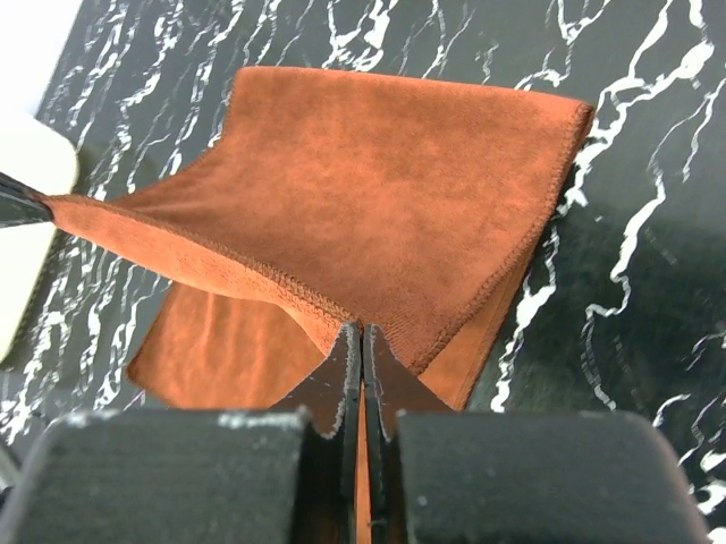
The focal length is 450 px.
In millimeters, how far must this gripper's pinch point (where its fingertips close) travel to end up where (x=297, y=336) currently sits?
186

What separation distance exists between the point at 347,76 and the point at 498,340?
232 mm

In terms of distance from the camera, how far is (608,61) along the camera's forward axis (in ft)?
0.873

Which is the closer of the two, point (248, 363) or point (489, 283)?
point (489, 283)

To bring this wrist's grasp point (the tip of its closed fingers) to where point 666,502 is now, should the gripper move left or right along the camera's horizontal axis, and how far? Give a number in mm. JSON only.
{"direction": "right", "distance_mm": 22}

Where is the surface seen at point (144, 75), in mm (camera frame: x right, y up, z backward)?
(-257, 233, -508)

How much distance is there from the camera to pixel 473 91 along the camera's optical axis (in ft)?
0.966

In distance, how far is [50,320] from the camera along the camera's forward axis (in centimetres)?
50.7

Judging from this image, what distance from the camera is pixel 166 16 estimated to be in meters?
0.510

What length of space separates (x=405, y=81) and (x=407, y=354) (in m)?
0.216

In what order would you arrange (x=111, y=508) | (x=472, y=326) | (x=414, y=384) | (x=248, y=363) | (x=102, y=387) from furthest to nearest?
1. (x=102, y=387)
2. (x=248, y=363)
3. (x=472, y=326)
4. (x=414, y=384)
5. (x=111, y=508)

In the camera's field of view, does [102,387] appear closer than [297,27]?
No

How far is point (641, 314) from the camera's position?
0.234 m

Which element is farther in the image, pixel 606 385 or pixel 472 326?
pixel 472 326

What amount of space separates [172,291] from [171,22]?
0.323 metres

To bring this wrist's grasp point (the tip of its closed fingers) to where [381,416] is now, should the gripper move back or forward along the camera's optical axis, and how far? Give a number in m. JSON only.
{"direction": "back", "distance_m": 0.073}

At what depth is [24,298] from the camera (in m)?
0.518

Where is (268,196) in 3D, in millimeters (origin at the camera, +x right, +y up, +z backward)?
(-77, 63, -346)

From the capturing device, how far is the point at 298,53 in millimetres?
394

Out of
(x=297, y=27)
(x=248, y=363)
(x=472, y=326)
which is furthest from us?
(x=297, y=27)

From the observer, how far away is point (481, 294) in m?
0.240

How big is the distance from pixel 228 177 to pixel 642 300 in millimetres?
312

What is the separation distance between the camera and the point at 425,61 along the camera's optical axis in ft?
1.077

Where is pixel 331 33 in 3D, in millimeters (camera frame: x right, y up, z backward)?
(-31, 210, -380)

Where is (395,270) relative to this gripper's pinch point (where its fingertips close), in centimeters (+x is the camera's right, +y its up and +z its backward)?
(1.9, 2.3, -12.2)

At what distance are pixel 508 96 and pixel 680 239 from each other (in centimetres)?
13.1

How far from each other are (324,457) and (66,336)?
551mm
